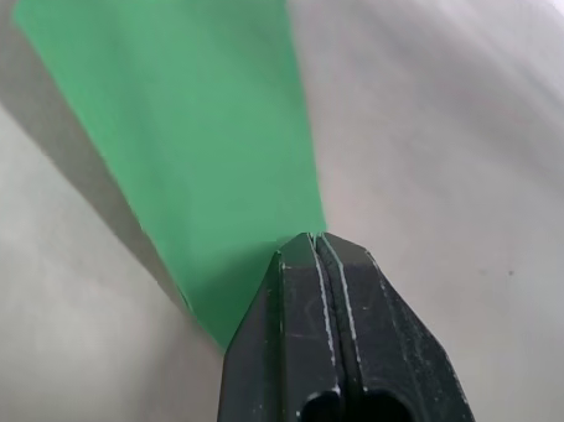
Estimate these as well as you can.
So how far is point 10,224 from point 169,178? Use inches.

1.1in

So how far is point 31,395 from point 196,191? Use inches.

1.7in

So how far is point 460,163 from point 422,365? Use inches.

4.4in

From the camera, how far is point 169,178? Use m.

0.092m

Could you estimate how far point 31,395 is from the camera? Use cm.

7.1cm

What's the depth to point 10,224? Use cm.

8.1cm

